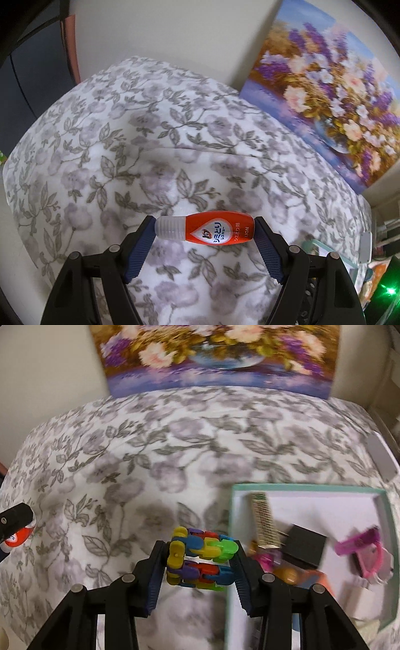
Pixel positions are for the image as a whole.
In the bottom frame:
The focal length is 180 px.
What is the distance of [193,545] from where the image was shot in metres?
0.100

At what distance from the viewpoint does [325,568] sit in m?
0.164

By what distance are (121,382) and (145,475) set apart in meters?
0.298

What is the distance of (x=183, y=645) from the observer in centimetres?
14.0

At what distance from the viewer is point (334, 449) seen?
253 millimetres

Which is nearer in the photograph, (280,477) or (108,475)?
(280,477)

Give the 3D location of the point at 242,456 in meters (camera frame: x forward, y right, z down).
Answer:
(0.252, 0.063, -0.046)

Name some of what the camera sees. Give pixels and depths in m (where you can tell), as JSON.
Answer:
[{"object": "mint-rimmed white box", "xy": [305, 488], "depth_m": 0.198}, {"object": "comb-like strip", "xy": [264, 524], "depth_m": 0.171}, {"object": "flower painting", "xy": [211, 346]}, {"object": "black block", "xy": [305, 546], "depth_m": 0.158}, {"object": "colourful plastic link toy", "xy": [201, 555], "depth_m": 0.101}]

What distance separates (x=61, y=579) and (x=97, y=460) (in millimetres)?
212

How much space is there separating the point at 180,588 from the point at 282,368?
1.512 ft

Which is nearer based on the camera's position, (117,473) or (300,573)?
(300,573)

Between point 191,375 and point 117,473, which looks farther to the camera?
point 191,375

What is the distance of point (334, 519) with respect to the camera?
0.631 ft

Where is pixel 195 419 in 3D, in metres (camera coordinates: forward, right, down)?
(0.286, -0.008, -0.115)

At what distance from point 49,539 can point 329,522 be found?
0.450 m

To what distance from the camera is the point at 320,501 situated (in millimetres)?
207

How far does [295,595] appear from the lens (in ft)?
0.212

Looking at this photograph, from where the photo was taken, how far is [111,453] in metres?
0.273
